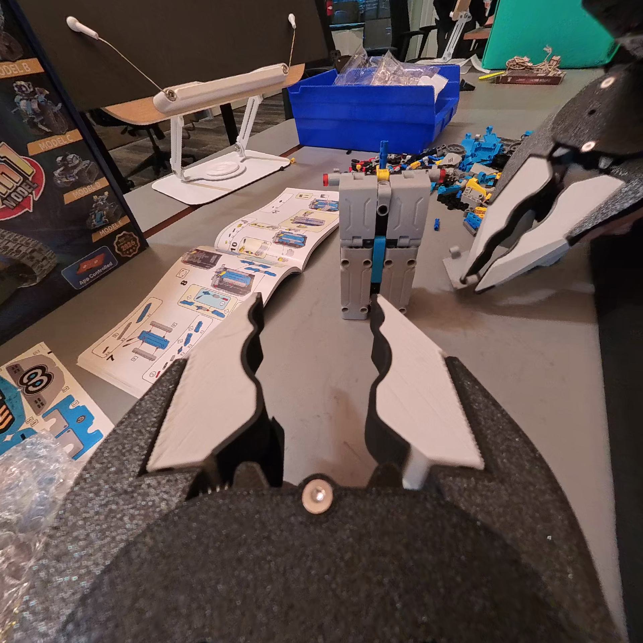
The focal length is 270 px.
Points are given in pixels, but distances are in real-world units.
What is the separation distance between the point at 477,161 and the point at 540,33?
40.40 inches

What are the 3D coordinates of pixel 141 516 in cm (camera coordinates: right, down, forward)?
(-3.5, 3.8, 5.2)

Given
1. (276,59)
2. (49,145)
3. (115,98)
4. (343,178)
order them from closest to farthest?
(343,178) → (49,145) → (115,98) → (276,59)

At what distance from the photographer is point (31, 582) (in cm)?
10.0

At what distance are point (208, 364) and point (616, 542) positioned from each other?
0.211 m

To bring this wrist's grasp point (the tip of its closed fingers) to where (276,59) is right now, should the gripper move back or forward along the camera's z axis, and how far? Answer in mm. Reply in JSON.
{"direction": "forward", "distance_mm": 256}

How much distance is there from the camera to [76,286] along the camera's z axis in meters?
0.292

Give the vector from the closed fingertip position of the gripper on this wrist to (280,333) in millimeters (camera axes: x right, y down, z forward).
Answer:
(-37, 25, 87)

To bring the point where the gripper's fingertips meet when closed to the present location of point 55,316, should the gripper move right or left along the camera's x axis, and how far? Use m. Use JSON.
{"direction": "left", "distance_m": 0.273}

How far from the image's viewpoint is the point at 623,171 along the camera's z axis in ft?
0.544

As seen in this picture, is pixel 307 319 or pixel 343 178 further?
pixel 307 319

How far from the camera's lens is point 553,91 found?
76.0cm

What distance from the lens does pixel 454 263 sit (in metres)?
0.264

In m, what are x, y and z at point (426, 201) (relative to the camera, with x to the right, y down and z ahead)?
(0.064, -0.074, 0.166)

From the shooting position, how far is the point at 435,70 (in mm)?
535

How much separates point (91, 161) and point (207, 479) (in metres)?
0.348

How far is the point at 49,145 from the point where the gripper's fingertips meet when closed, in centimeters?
28.8

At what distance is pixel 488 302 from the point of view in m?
0.246

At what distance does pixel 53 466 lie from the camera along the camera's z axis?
0.508ft

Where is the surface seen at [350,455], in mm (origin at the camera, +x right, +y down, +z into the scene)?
(18, 84, 169)

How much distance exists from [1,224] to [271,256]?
227mm

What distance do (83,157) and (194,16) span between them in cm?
24.0

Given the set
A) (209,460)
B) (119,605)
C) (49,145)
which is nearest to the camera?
(119,605)

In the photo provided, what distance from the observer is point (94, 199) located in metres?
0.280

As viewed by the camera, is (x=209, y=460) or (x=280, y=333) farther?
(x=280, y=333)

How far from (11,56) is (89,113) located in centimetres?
259.0

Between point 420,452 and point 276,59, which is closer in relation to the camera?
point 420,452
